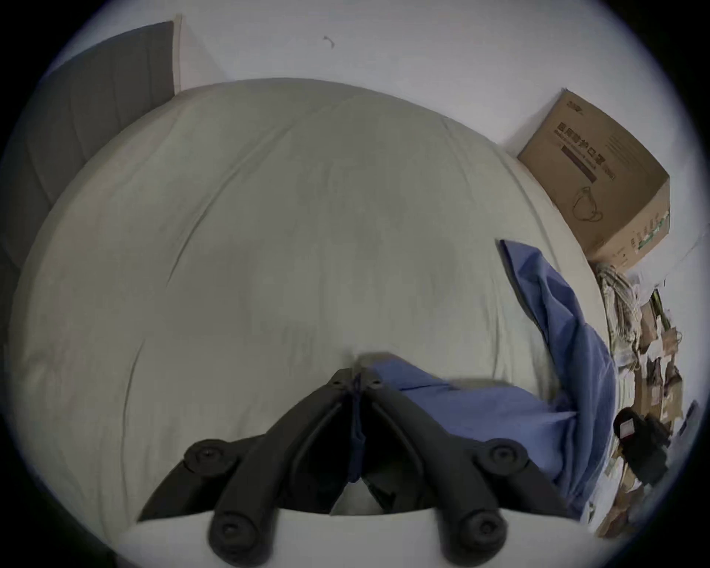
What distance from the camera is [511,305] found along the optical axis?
18.2cm

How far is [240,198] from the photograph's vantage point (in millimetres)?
162

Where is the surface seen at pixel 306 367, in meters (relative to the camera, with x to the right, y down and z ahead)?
(-0.029, 0.048, 0.115)

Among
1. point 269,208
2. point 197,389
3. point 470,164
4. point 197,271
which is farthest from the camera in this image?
point 470,164

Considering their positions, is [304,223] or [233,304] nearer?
[233,304]

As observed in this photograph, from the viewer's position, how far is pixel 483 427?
12.0 centimetres

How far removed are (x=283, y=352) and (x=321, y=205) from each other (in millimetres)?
127

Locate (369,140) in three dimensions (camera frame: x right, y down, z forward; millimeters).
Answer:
(21, -219, 270)

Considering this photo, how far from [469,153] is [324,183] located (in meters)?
0.412

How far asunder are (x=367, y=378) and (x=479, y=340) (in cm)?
11.4

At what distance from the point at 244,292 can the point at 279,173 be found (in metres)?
0.134

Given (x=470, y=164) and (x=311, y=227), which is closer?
(x=311, y=227)

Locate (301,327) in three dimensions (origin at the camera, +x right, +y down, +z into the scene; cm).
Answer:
(-3.3, 2.6, 12.6)

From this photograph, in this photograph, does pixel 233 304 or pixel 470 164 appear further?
pixel 470 164

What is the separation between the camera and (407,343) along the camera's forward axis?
0.137m

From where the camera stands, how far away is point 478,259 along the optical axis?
198mm

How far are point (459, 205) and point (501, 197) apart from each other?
0.160m

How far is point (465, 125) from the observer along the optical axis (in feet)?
1.969

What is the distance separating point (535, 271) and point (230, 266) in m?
0.316

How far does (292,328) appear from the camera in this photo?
0.124 meters

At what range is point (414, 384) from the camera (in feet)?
0.408

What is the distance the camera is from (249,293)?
12.7cm

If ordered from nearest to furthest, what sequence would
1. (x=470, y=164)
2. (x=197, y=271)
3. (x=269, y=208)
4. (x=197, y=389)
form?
(x=197, y=389), (x=197, y=271), (x=269, y=208), (x=470, y=164)
